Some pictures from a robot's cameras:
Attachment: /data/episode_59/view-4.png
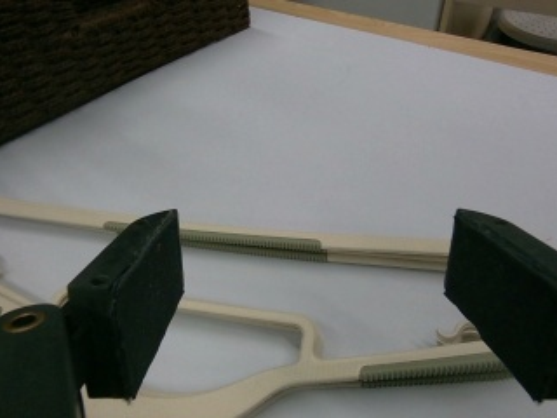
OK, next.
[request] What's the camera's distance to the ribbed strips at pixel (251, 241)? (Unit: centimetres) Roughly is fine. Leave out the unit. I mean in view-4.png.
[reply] 25
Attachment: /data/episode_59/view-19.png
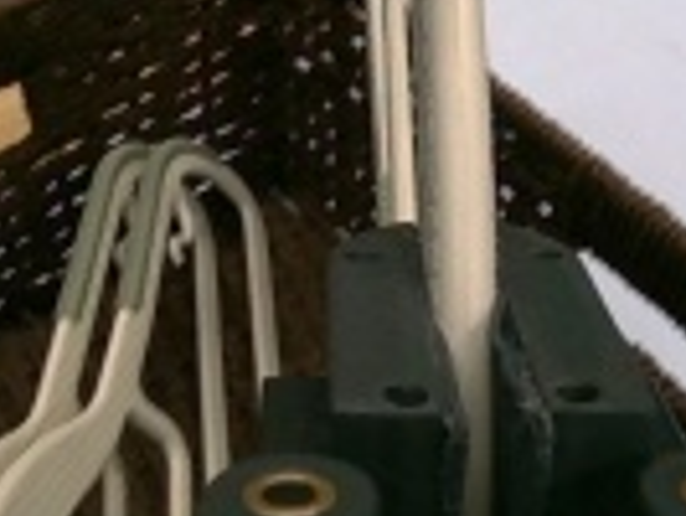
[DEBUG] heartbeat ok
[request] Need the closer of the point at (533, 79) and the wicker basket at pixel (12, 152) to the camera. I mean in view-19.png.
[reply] wicker basket at pixel (12, 152)
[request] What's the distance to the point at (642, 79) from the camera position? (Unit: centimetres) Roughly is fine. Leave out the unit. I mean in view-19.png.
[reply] 47
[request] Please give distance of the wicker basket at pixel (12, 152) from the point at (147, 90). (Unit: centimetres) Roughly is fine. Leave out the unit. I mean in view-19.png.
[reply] 5
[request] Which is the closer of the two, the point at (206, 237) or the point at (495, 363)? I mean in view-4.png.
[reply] point at (495, 363)
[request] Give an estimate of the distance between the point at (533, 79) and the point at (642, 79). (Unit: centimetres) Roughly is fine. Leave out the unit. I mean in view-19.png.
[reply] 5
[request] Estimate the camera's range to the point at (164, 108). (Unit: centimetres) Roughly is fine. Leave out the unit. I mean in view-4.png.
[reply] 39
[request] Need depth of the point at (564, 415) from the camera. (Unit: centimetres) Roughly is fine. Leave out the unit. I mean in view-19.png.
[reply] 8
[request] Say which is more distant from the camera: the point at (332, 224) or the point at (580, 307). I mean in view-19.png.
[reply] point at (332, 224)
